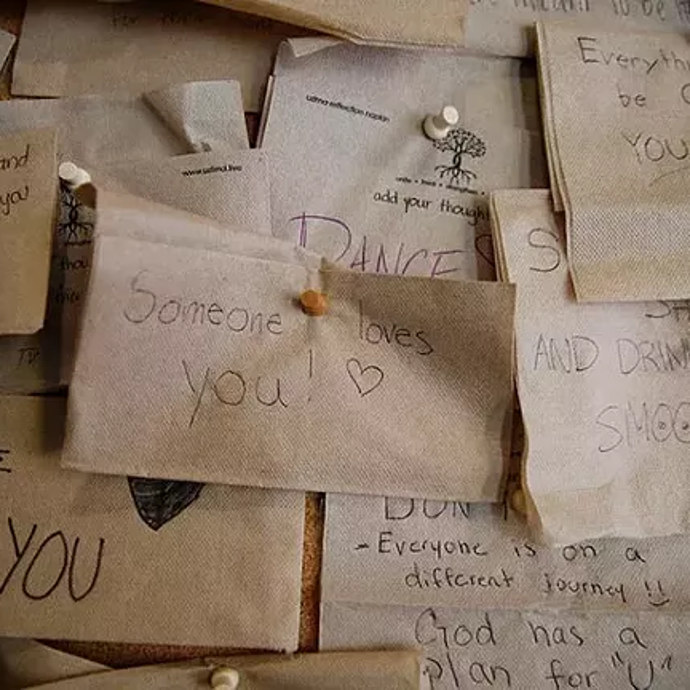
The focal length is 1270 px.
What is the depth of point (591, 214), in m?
0.47
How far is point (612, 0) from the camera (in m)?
0.51
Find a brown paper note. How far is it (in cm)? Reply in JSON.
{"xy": [289, 376], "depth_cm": 45.0}
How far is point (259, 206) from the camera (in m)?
0.46
